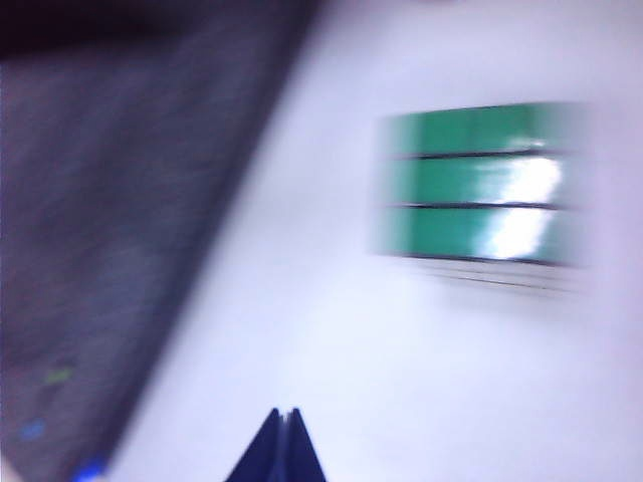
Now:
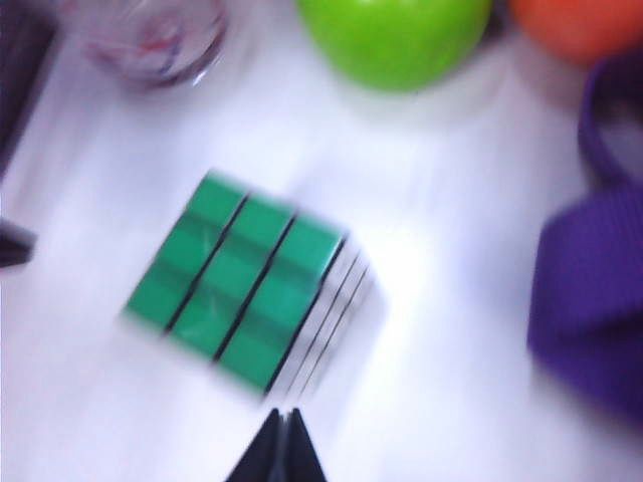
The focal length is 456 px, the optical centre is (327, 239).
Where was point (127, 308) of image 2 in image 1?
moved
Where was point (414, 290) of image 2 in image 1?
out of view
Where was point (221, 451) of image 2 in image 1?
[536, 365]
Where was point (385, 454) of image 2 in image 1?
out of view
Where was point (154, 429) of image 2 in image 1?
[461, 330]
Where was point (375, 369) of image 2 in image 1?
out of view
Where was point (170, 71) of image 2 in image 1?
out of view
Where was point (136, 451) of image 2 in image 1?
[441, 346]
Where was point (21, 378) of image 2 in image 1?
[327, 262]
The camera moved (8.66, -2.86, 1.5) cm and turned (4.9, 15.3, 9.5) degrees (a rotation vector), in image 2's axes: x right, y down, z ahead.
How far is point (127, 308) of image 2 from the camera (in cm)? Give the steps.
Match in image 1: it moved, so can't triangulate
Estimated depth ~ 15.2 cm
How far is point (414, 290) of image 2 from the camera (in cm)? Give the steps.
Match in image 1: out of view, so can't triangulate
Estimated depth ~ 18.9 cm
